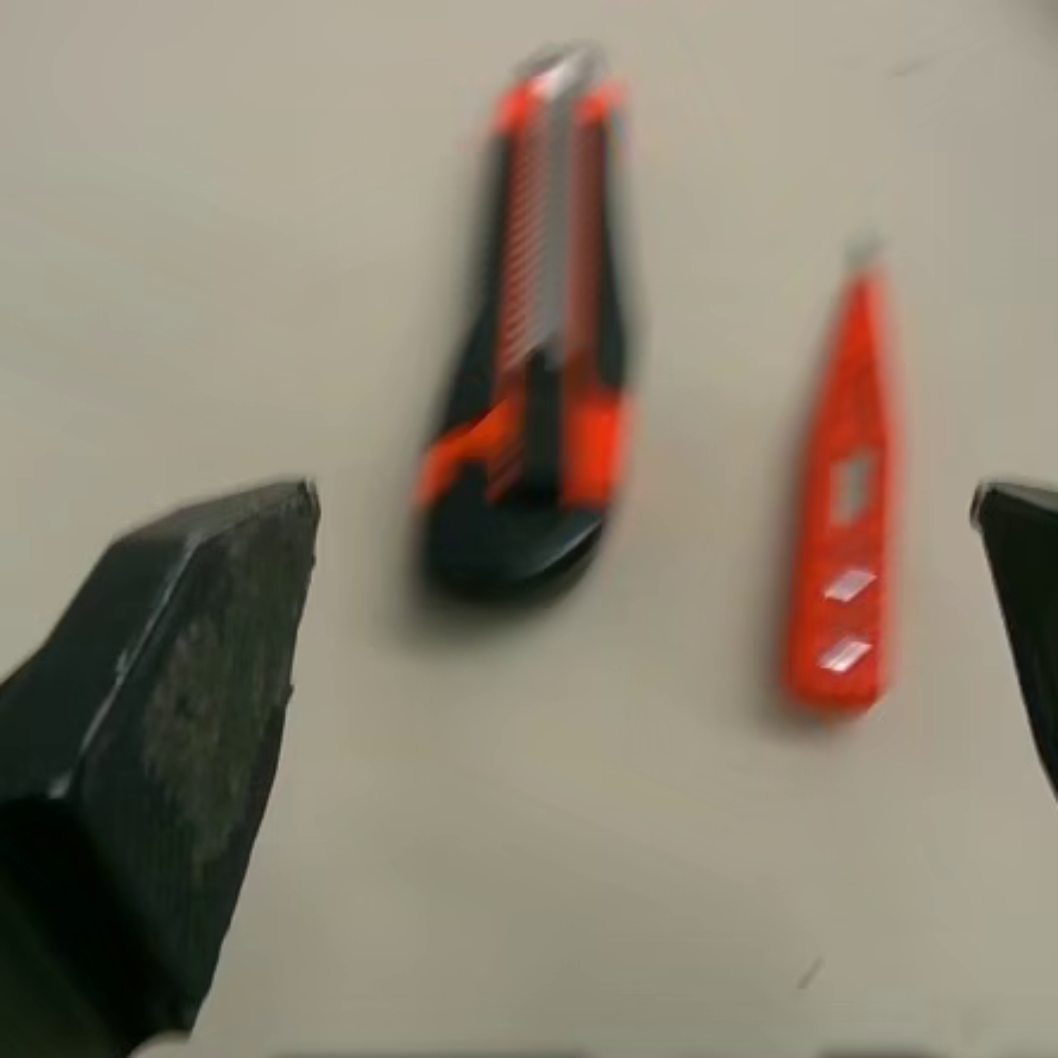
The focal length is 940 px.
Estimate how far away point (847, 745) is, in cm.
15.2
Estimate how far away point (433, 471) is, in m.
0.18
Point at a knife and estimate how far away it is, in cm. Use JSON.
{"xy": [533, 429], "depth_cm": 17.5}
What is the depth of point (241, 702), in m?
0.08
